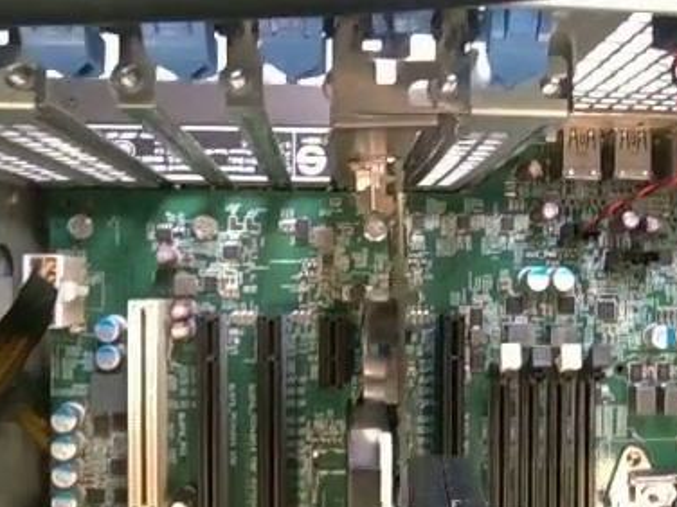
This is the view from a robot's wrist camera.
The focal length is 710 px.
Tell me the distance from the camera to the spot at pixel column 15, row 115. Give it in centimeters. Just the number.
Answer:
14.4
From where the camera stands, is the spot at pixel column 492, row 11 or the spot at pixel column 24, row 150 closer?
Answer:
spot at pixel column 492, row 11
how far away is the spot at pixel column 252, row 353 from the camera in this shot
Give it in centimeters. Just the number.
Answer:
24.5
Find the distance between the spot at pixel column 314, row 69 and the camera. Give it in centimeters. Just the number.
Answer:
13.2
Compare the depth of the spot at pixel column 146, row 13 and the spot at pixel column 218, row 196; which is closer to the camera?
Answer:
spot at pixel column 146, row 13
